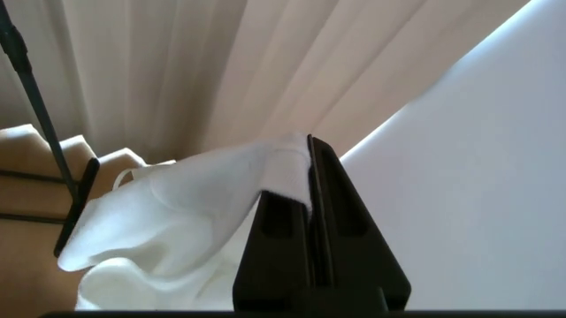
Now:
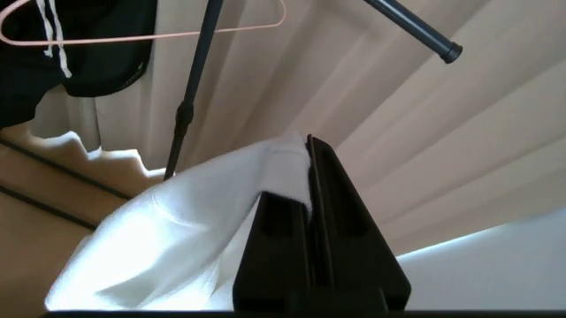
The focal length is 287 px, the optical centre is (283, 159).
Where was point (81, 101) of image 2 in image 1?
out of view
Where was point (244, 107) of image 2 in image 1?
[118, 39]
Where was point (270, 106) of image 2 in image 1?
[142, 30]
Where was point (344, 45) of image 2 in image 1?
out of view
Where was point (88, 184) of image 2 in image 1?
out of view
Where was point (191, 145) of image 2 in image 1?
[80, 99]
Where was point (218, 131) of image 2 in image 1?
[102, 75]
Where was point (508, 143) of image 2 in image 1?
[388, 13]
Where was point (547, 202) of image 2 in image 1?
[442, 72]
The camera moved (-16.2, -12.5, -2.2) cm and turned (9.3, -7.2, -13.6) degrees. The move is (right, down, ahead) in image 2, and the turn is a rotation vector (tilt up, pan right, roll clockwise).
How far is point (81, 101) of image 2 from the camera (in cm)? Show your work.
In image 1: out of view, so can't triangulate
Depth by eye ≈ 97.2 cm
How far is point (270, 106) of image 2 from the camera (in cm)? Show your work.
In image 1: (142, 30)
Lens distortion: small
Corrected for the turn = (142, 30) rotated by (-9.3, 7.2, 13.6) degrees = (216, 65)
Shift in x = 216 - 270 = -54 px
Pixels from centre = 216 - 283 = -67 px
Depth = (focal length × move right - pixels from centre × move ahead) / shift = (287 × (-16.2) - (-67) × (-2.2)) / (-54) = (-4649.4 - 147.4) / (-54) = -4796.8 / (-54) = 88.8 cm
